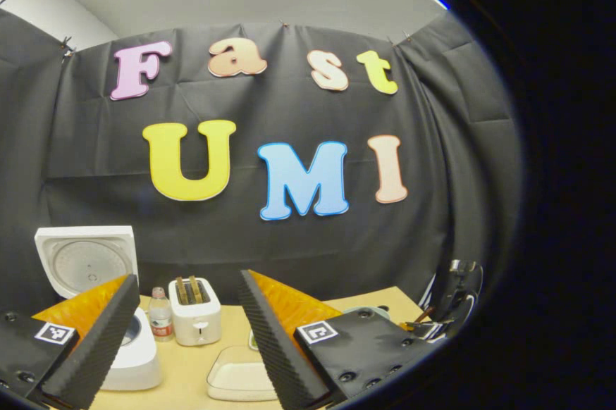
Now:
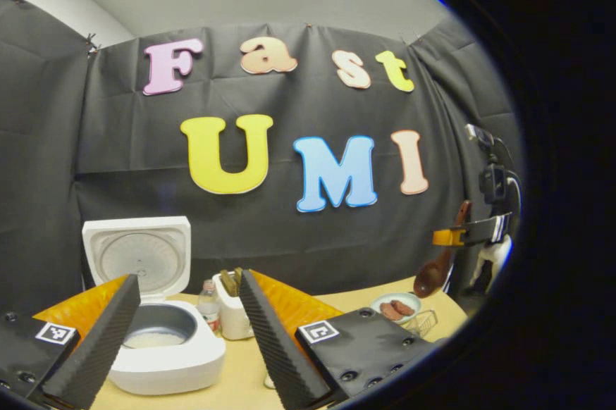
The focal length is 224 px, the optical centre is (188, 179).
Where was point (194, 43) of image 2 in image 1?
[163, 46]
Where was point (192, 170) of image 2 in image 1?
[153, 176]
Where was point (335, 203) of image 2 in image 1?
[302, 211]
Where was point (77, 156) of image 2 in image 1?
[47, 160]
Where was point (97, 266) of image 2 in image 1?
[52, 270]
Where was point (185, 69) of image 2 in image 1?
[151, 73]
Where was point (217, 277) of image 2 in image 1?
[173, 284]
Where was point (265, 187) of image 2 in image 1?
[227, 194]
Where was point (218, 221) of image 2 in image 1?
[180, 227]
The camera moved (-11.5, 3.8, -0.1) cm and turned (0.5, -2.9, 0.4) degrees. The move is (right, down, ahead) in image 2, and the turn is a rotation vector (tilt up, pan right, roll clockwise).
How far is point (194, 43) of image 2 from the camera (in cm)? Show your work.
Match in image 1: (163, 46)
Lens distortion: too large to triangulate
Depth by eye ≈ 98.2 cm
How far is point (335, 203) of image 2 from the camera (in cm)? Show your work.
Match in image 1: (302, 211)
Lens distortion: too large to triangulate
Depth by eye ≈ 78.1 cm
